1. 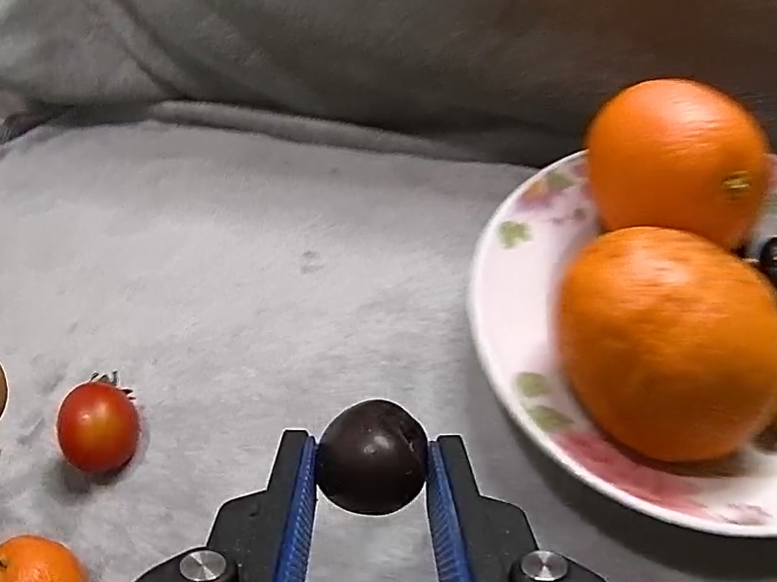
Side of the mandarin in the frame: left.
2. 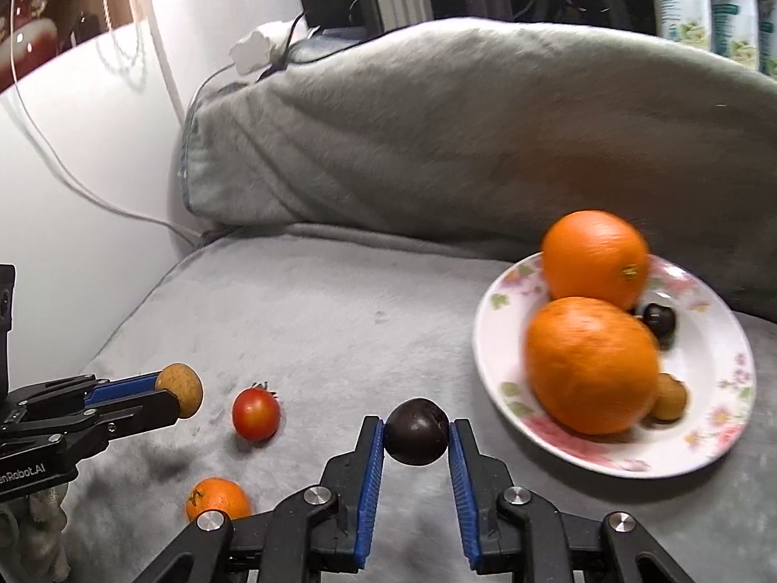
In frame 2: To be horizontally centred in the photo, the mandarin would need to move right.
